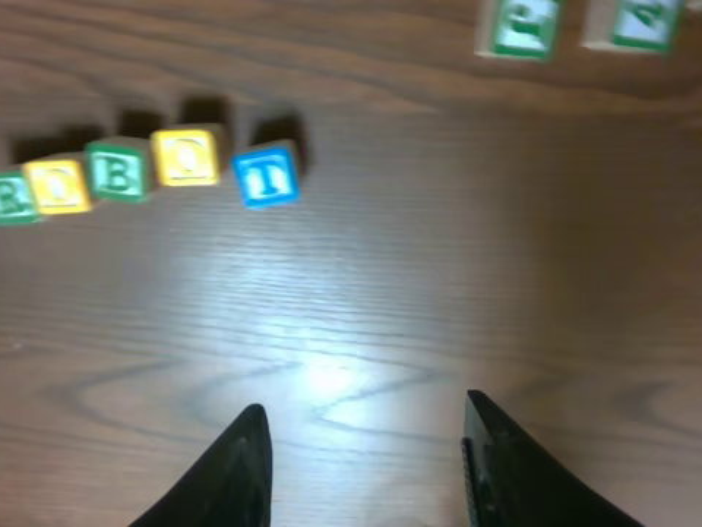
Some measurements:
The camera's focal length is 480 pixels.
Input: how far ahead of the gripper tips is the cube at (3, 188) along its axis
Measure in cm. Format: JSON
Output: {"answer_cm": 18.7}
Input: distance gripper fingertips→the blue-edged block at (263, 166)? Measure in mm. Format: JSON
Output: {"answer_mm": 191}
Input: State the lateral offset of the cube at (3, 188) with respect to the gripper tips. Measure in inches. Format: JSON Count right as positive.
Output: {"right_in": -7.8}
